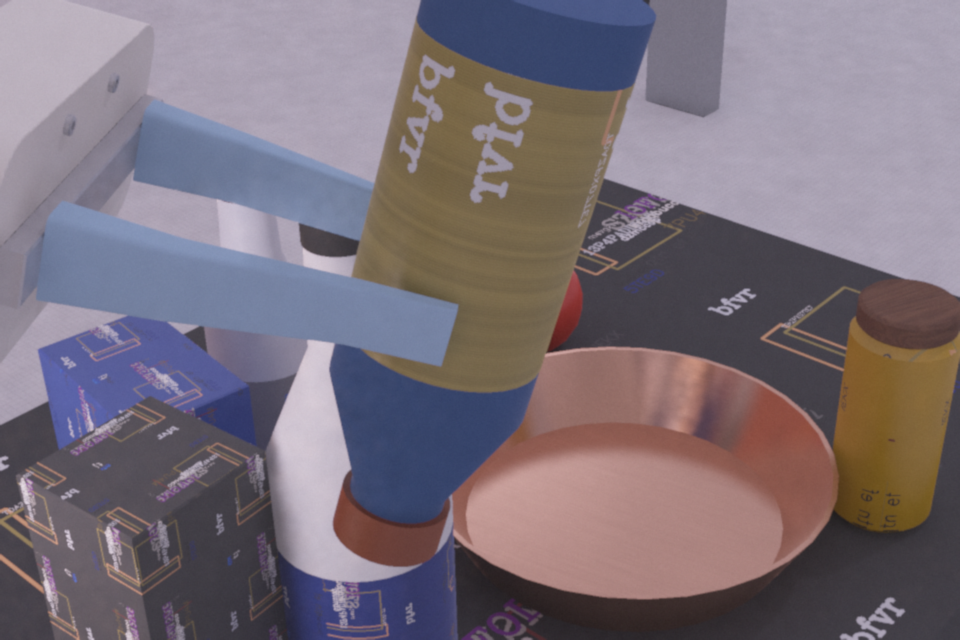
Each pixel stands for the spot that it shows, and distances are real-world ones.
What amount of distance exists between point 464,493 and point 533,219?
52.9 cm

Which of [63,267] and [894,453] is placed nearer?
[63,267]

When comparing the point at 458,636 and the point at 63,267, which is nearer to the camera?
the point at 63,267

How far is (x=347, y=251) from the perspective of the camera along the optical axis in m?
0.494

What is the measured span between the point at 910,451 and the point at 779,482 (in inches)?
3.51

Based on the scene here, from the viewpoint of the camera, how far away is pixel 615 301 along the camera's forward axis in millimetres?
1032

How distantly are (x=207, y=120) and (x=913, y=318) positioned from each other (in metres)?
0.475

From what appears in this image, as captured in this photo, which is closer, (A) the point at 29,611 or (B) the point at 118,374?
(B) the point at 118,374

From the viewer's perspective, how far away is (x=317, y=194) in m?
0.363

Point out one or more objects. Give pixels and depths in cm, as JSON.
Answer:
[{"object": "bottle", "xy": [476, 243], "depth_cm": 30.7}]

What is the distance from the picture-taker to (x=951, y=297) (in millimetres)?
745

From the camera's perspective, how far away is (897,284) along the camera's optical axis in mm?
759

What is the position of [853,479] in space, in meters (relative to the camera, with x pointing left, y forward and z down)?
(-0.214, 0.780, 0.091)

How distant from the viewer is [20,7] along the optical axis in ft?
1.146

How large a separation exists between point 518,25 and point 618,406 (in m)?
0.619

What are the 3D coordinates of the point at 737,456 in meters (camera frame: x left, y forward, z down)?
(-0.161, 0.853, 0.085)

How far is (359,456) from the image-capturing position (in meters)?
0.347

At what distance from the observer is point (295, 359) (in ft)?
2.417
